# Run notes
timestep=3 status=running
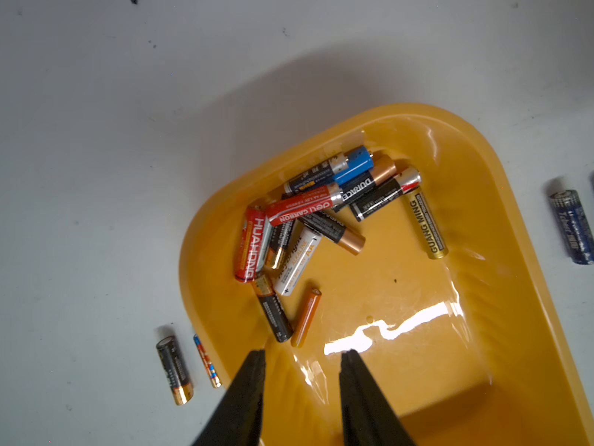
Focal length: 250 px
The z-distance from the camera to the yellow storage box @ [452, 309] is 18.0 centimeters.
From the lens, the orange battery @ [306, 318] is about 18.2 centimeters away.
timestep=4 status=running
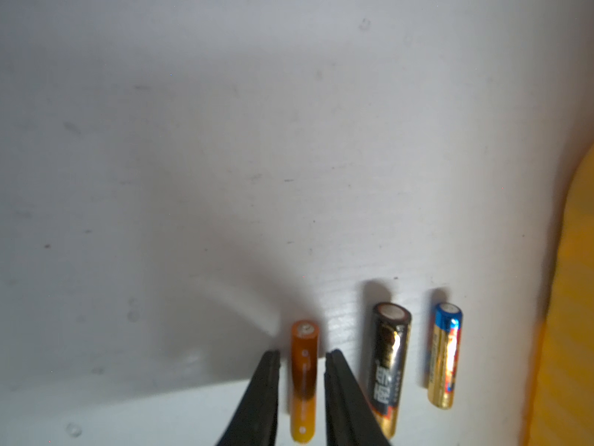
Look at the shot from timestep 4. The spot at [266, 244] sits 8.6 centimeters from the camera.
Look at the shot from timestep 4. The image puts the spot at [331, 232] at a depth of 8.9 centimeters.
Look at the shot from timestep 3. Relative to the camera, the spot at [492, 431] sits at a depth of 17.7 centimeters.
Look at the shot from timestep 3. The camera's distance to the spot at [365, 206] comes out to 16.1 centimeters.
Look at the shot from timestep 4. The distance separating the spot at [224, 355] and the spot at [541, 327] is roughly 14.7 centimeters.
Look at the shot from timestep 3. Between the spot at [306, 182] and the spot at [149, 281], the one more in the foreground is the spot at [306, 182].
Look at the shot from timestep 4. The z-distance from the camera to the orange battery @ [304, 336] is 8.9 centimeters.
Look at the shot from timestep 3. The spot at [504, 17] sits 15.2 centimeters from the camera.
